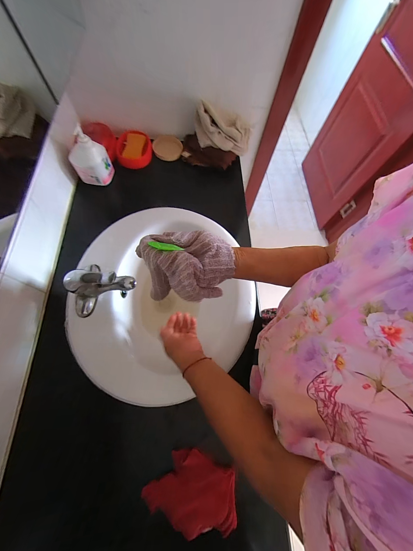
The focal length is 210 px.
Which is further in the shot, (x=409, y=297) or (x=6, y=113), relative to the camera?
(x=6, y=113)

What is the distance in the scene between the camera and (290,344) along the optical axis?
0.264 meters

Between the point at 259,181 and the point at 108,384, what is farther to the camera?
the point at 259,181

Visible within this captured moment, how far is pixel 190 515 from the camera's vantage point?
14.99 inches

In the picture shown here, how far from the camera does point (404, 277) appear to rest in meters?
0.175

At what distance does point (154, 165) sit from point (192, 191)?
176 mm

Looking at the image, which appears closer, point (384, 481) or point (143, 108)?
point (384, 481)

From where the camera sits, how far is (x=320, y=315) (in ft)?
0.813

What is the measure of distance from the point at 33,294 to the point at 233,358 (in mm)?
474

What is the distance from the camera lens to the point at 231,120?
2.106ft

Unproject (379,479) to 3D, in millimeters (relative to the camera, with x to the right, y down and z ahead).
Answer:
(102, 119, 116)

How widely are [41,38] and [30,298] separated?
0.620m

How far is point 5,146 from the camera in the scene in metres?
0.660

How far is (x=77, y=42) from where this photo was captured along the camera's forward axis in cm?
53.3

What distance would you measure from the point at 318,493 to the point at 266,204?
180.3cm

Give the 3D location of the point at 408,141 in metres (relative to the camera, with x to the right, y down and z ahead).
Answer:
(0.954, -0.631, 0.904)

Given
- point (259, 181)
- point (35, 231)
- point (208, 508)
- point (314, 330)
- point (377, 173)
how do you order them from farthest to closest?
point (377, 173) > point (259, 181) > point (35, 231) > point (208, 508) > point (314, 330)

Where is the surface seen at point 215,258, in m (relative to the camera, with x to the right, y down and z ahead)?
(0.018, -0.029, 0.349)

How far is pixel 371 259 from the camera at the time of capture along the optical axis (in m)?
0.210

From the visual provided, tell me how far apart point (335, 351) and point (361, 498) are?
3.94 inches

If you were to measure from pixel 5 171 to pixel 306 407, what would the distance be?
1.242 meters

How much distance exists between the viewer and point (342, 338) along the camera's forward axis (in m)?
0.193

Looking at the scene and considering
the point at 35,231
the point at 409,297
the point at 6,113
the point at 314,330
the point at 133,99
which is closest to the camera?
the point at 409,297
